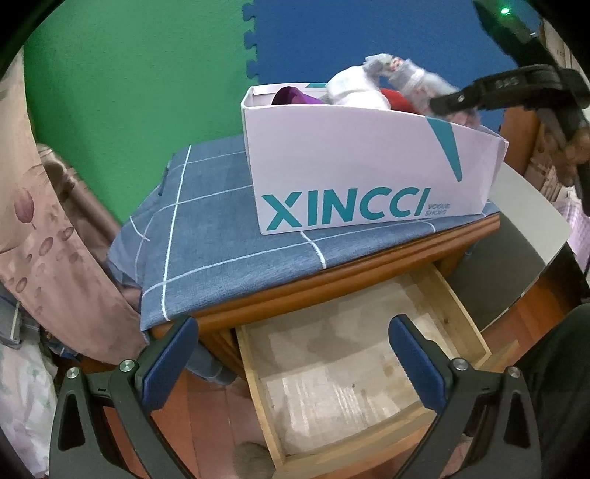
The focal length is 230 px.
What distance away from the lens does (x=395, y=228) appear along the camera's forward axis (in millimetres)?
207

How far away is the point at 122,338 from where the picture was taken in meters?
0.461

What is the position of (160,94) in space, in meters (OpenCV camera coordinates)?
(-0.308, -0.360, 0.362)

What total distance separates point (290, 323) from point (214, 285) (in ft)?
0.831

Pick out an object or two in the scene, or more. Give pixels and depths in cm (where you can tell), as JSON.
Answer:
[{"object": "wooden nightstand", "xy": [332, 284], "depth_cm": 18.9}, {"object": "box", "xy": [354, 177], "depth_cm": 17.8}, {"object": "grey panel", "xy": [524, 217]}, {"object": "blue checked cloth", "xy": [207, 236], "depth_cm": 21.1}, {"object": "open wooden drawer", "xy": [465, 321], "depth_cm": 30.5}, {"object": "flowered curtain", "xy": [33, 221]}]

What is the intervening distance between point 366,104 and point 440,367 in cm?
23.0

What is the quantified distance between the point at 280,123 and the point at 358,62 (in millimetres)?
487

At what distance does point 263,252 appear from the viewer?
189 mm

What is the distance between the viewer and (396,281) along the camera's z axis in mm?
442

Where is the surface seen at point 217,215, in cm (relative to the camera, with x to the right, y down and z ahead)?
(-8.3, -3.8, 23.5)

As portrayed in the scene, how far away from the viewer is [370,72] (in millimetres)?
186

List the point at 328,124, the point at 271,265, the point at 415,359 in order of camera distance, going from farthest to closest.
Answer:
the point at 271,265 > the point at 328,124 > the point at 415,359

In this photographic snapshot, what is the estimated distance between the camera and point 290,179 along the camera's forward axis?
0.174 m

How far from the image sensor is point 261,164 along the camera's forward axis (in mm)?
160

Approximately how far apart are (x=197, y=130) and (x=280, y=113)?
44.0 cm

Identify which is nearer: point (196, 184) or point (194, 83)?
point (196, 184)

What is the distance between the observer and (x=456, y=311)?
325mm

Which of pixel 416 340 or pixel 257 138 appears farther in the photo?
pixel 257 138
